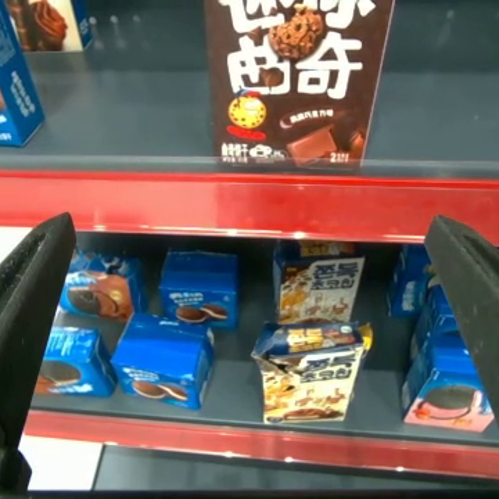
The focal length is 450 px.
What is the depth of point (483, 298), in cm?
9.9
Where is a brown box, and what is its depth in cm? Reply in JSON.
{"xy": [295, 50], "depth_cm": 22.9}
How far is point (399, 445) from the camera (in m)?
0.549
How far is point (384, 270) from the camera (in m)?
0.707
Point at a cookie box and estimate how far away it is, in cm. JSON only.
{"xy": [164, 358], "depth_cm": 54.2}
